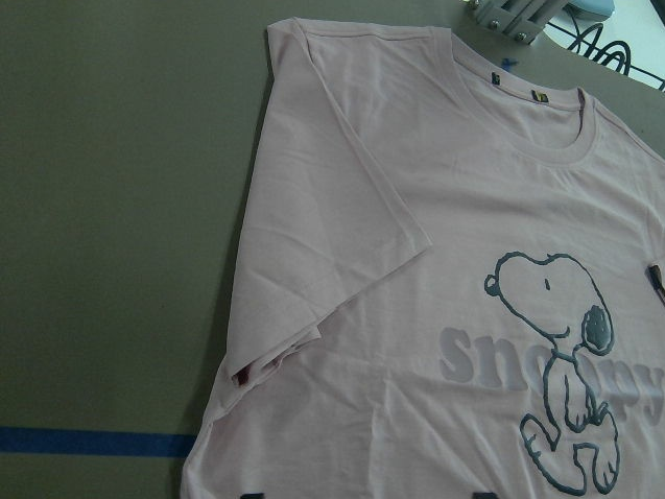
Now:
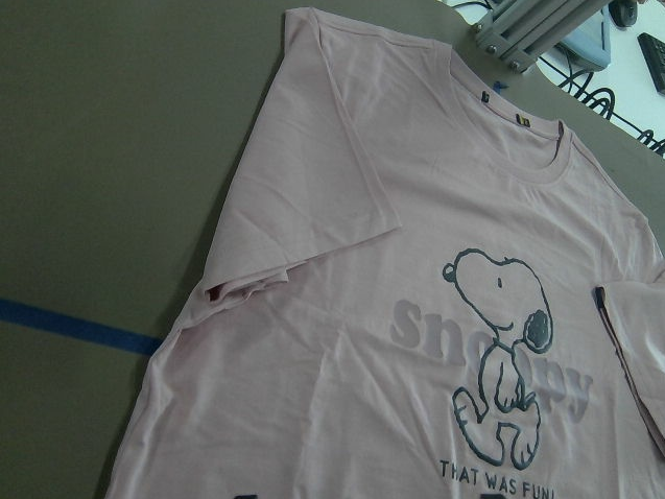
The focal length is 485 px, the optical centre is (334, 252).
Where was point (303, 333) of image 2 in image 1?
[346, 392]
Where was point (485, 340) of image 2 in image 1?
[544, 354]
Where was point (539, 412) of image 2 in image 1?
[614, 423]
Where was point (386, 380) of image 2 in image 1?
[446, 425]
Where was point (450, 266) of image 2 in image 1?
[491, 278]
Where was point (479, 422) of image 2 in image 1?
[553, 449]
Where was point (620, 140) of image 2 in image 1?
[643, 95]
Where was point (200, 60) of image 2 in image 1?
[183, 102]
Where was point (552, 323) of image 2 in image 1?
[610, 317]
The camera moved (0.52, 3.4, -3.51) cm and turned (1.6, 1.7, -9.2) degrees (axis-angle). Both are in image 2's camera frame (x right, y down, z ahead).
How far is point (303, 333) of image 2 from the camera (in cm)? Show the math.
Match in image 1: (346, 392)
Lens distortion: small
With the camera's turn undone = (346, 392) rotated by (-1.6, -1.7, 9.2) degrees = (308, 406)
Shift in y = 406 - 333 = 73 px
Pixels from centre = 406 - 252 = 154 px
Depth = (focal length * move down - pixels from centre * move ahead) / shift = (485 * 3.4 - 154 * (-3.51)) / 73 = (1649 - (-540.54)) / 73 = 2189.54 / 73 = 30.0 cm
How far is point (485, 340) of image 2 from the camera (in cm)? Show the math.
Match in image 1: (544, 354)
Lens distortion: small
With the camera's turn undone = (544, 354) rotated by (-1.6, -1.7, 9.2) degrees = (509, 398)
Shift in y = 398 - 340 = 58 px
Pixels from centre = 398 - 252 = 146 px
Depth = (focal length * move down - pixels from centre * move ahead) / shift = (485 * 3.4 - 146 * (-3.51)) / 58 = (1649 - (-512.46)) / 58 = 2161.46 / 58 = 37.3 cm
